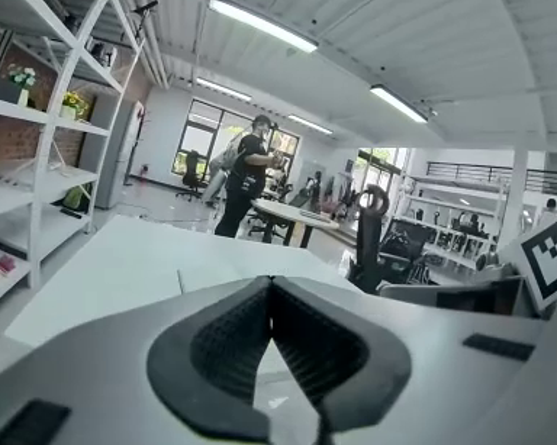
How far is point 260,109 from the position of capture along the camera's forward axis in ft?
14.783

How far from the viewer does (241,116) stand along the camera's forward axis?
4.474m

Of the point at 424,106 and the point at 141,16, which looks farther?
the point at 424,106

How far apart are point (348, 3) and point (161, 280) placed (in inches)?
101.79

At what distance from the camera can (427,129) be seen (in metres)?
3.611

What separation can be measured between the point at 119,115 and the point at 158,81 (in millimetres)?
2496

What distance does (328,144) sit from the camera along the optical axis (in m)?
4.796

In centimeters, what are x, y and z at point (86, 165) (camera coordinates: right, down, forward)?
(-242.2, -59.5, 213.4)

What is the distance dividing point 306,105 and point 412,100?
2.082 metres

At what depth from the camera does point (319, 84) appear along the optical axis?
3287 millimetres

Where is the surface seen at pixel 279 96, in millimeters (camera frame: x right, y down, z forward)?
(33, -2482, 3847)

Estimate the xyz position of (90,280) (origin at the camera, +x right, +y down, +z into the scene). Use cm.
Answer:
(-34.8, 12.7, 34.1)

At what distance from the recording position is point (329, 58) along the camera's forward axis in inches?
85.93

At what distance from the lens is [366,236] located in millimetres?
1236

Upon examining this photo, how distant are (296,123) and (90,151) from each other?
3942 mm

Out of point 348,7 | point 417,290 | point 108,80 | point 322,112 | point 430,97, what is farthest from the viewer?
point 322,112

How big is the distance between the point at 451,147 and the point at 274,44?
385.5 cm

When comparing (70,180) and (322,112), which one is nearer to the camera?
(70,180)

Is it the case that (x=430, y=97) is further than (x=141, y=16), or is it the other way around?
(x=430, y=97)

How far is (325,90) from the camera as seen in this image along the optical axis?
345.3cm

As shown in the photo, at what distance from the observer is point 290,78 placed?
334.6 cm

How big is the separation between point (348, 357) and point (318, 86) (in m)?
4.152

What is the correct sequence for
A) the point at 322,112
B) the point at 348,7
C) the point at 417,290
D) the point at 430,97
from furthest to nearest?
the point at 322,112, the point at 430,97, the point at 348,7, the point at 417,290
